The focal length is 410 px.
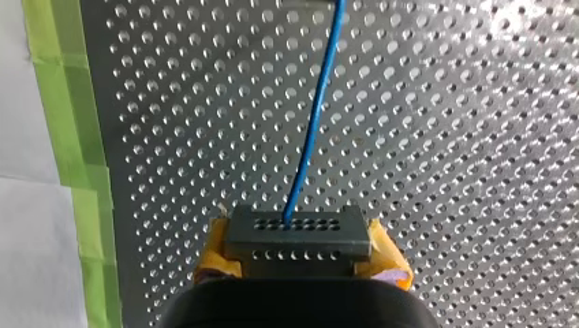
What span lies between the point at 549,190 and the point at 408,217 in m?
0.121

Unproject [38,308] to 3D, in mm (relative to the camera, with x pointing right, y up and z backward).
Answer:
(-295, -155, -482)

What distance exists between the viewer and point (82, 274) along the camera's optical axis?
447 mm

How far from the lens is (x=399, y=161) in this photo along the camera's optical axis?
365 millimetres

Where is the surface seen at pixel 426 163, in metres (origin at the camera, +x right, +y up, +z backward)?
(0.120, 0.011, -0.365)

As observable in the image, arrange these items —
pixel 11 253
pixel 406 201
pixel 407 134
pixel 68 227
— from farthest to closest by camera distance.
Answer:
pixel 11 253 → pixel 68 227 → pixel 406 201 → pixel 407 134

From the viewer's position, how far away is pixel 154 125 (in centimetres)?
37.0

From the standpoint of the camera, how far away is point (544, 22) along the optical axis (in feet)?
1.013

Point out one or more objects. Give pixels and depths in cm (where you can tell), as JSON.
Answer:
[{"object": "tabletop", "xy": [444, 137], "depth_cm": 35.2}, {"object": "dark connector", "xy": [298, 228]}, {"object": "blue cable", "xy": [313, 123]}]

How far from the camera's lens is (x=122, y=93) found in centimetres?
36.2

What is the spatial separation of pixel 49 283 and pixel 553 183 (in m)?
0.522

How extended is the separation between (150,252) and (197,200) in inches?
3.22

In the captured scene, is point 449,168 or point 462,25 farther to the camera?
point 449,168

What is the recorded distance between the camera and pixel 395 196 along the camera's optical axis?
0.376 metres

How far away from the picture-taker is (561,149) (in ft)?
1.134

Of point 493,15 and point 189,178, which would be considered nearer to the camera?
point 493,15

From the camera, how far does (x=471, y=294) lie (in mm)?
412

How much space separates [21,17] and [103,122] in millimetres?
105
